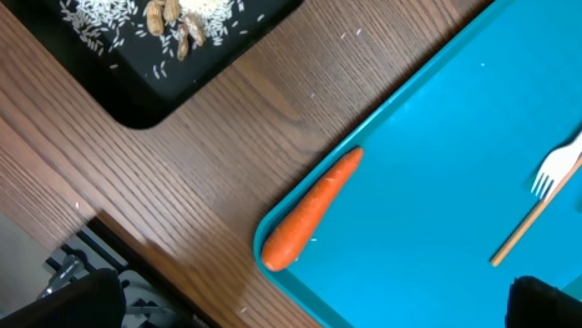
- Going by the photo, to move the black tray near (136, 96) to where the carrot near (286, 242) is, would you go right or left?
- right
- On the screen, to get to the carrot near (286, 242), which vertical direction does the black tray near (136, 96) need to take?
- down
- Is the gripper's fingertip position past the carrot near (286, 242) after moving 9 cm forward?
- no
